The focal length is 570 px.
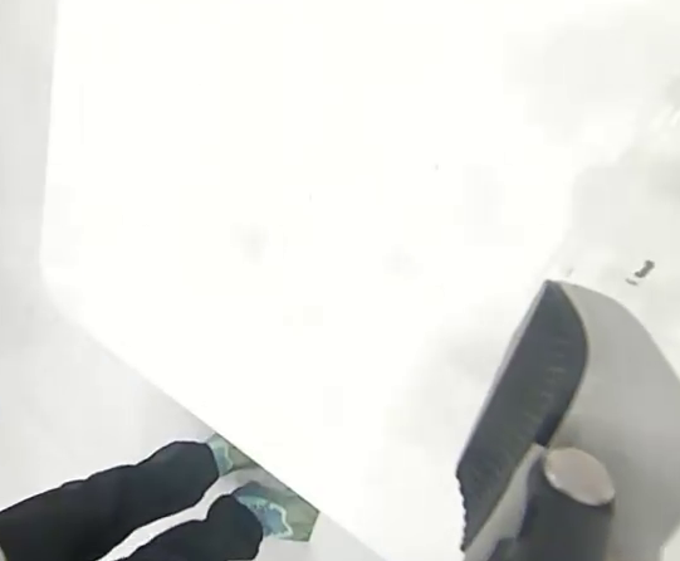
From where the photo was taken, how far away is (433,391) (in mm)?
315

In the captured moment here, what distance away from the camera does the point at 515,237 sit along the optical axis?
283mm

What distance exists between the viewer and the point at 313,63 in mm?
327

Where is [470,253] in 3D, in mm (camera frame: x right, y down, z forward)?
(60, -13, 295)

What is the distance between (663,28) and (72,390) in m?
1.922

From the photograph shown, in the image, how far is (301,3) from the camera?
0.325 m

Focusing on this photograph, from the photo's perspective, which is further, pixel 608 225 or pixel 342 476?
pixel 342 476

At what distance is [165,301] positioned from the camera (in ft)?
1.381

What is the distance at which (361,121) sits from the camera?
31.6 cm

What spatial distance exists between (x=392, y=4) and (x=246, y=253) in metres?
0.169

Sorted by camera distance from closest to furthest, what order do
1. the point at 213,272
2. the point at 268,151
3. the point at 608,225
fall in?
the point at 608,225 < the point at 268,151 < the point at 213,272

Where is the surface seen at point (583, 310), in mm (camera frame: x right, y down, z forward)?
(35, 5, 94)

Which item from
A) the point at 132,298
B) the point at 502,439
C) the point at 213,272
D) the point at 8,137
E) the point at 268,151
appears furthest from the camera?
the point at 8,137

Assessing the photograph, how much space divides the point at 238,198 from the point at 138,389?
137.4cm

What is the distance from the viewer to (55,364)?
1822 millimetres

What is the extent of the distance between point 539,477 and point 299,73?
299 mm

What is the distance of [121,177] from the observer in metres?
0.430

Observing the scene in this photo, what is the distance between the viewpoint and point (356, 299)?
33.3 centimetres

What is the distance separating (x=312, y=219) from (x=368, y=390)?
4.17 inches

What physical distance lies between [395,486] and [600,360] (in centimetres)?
27.2

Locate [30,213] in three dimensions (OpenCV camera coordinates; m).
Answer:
(-1.076, -0.232, 1.766)

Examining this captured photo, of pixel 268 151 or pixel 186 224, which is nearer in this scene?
pixel 268 151

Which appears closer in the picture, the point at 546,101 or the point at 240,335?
the point at 546,101
